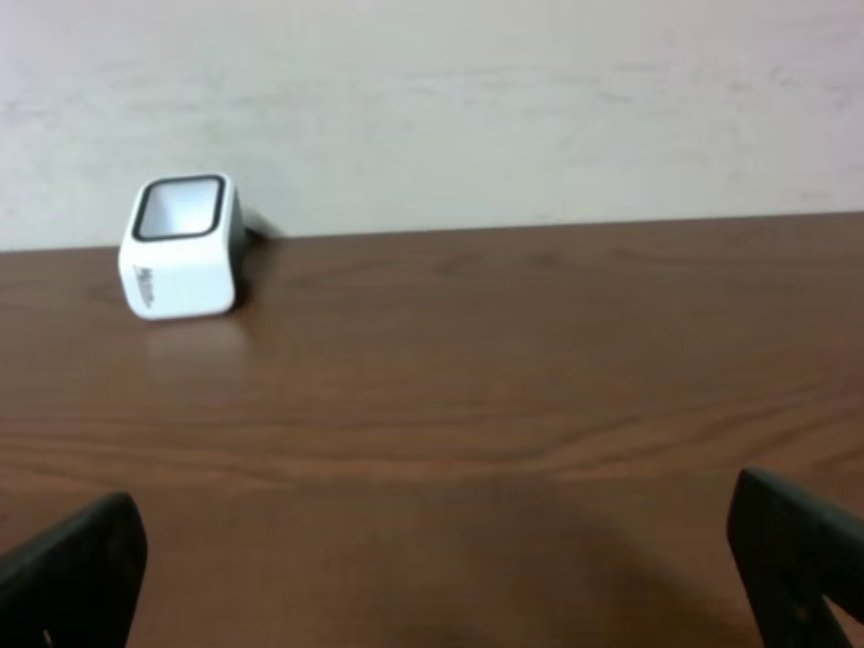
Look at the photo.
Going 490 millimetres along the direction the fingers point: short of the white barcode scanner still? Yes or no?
no
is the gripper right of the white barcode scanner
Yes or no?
yes
